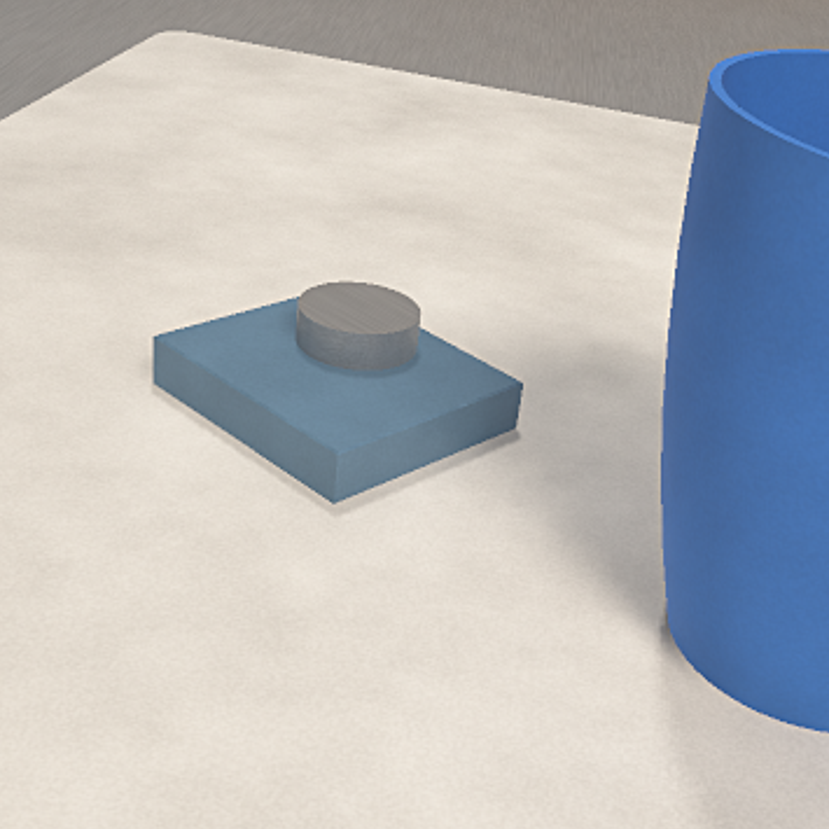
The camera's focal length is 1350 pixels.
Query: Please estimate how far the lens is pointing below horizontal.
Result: 29°.
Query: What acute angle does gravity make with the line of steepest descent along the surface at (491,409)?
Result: 1°.
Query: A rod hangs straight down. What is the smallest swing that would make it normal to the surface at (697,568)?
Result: 77°.
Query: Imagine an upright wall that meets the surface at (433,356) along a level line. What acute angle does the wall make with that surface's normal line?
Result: 0°.
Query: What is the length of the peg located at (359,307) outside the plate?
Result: 0.3 inches.
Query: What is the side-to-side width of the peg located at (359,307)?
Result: 1.1 inches.
